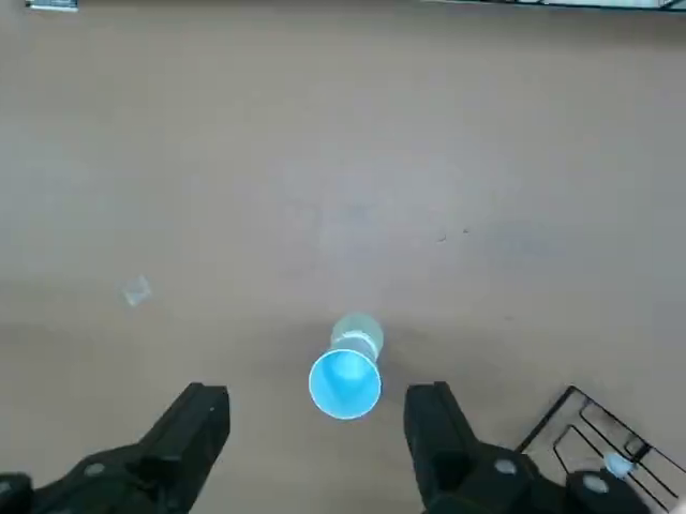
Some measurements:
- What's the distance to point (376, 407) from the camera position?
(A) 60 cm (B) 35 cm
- (A)
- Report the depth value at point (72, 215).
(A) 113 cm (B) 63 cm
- (B)
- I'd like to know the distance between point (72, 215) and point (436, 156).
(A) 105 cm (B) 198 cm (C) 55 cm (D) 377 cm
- (C)
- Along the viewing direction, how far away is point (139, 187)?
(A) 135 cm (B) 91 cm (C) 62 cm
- (C)
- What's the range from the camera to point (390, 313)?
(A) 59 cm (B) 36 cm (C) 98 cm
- (A)
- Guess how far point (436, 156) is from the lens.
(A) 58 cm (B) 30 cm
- (A)
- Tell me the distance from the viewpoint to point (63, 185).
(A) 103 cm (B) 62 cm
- (B)
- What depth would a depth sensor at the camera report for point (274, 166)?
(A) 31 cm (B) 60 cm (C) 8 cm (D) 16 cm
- (B)
